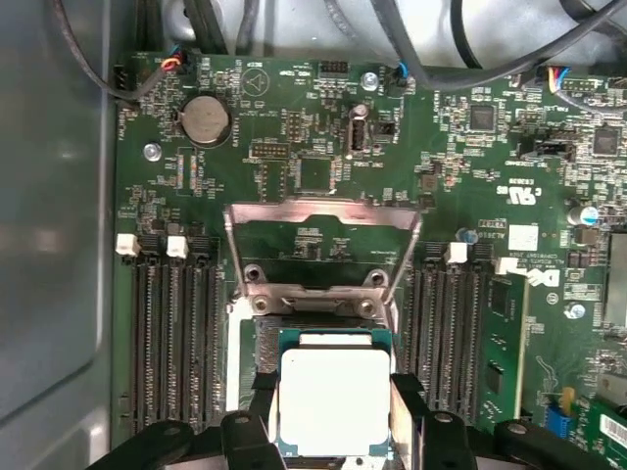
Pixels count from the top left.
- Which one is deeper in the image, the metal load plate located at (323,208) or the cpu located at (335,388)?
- The metal load plate
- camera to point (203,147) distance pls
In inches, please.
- 7 inches
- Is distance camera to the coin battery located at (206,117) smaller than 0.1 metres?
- No
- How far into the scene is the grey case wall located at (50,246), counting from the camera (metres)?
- 0.14 metres
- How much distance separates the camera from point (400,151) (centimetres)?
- 18 centimetres
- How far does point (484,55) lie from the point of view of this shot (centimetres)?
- 19 centimetres
